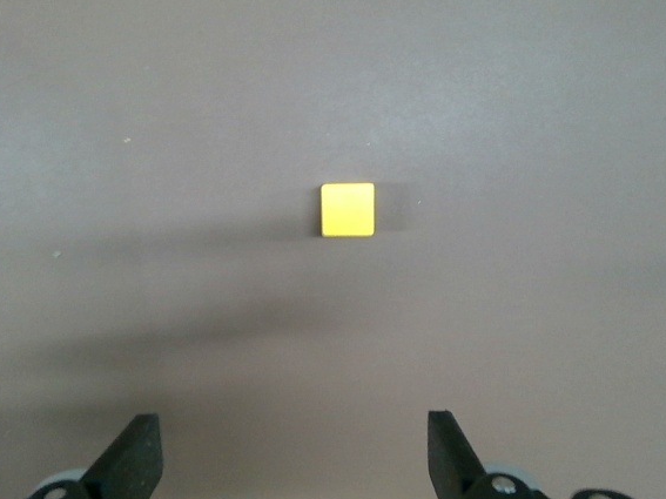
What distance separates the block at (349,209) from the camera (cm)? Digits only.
46.6

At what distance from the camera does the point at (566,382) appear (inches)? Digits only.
20.1

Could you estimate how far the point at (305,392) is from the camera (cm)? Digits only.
52.2

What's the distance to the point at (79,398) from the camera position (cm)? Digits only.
53.0

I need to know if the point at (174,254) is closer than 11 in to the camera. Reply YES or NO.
NO

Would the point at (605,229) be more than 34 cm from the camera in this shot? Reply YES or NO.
YES

